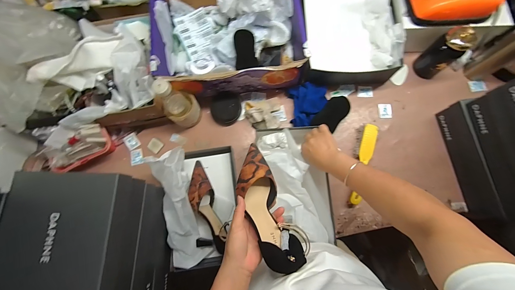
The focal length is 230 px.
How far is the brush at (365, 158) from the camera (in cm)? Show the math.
Edge pixels: (372, 124), (353, 205)
True size across the line of sight ≈ 23.3 cm
Apparent size = sqrt((372 - 353)^2 + (205 - 124)^2) = 83 px
Depth = focal length * true size / apparent size = 230 * 23.3 / 83 = 64.6 cm
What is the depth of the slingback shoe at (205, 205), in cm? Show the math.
Edge pixels: (192, 173), (224, 249)
True size across the line of sight ≈ 21.7 cm
Apparent size = sqrt((224 - 192)^2 + (249 - 173)^2) = 82 px
Depth = focal length * true size / apparent size = 230 * 21.7 / 82 = 60.9 cm
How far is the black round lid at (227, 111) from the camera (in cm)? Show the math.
Edge pixels: (225, 91), (225, 126)
True size across the line of sight ≈ 10.5 cm
Apparent size = 126 - 91 = 35 px
Depth = focal length * true size / apparent size = 230 * 10.5 / 35 = 69.0 cm
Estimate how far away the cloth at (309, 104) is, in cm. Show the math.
Edge pixels: (306, 82), (306, 126)
True size across the line of sight ≈ 13.1 cm
Apparent size = 126 - 82 = 44 px
Depth = focal length * true size / apparent size = 230 * 13.1 / 44 = 68.5 cm
